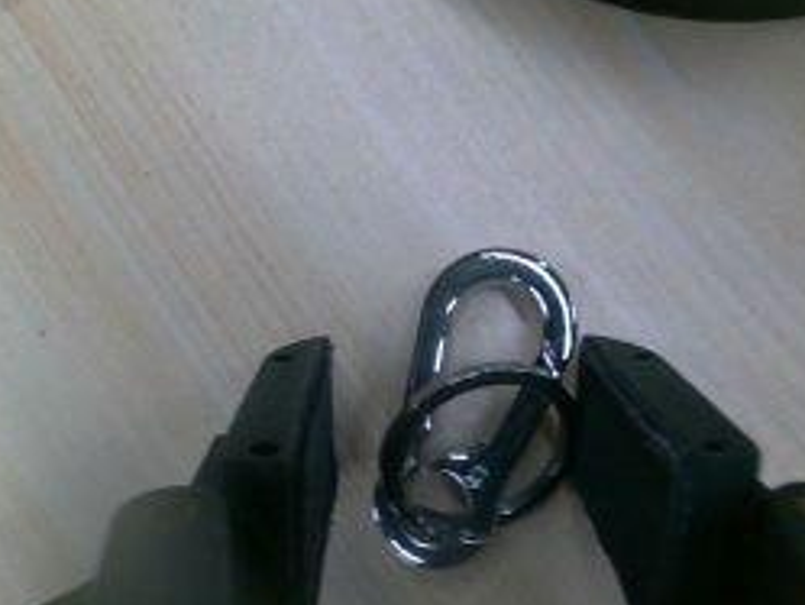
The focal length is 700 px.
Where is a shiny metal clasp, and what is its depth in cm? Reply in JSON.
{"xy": [434, 538], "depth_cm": 10.9}
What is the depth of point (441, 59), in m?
0.11
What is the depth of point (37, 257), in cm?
11.2
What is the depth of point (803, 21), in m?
0.11
